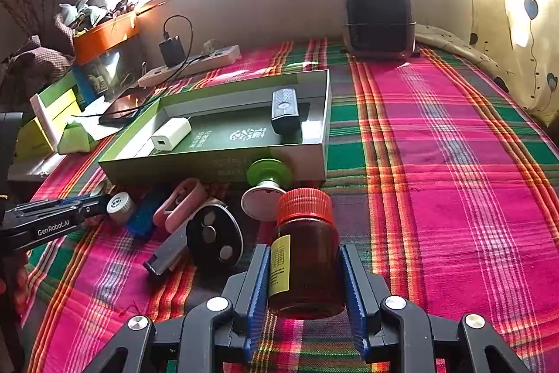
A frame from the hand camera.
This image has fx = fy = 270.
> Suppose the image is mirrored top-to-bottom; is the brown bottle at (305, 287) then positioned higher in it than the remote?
yes
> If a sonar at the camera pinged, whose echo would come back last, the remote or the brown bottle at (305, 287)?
the remote
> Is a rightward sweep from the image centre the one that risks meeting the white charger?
no
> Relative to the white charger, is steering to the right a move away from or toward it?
away from
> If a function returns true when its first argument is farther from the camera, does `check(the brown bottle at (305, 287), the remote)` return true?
no
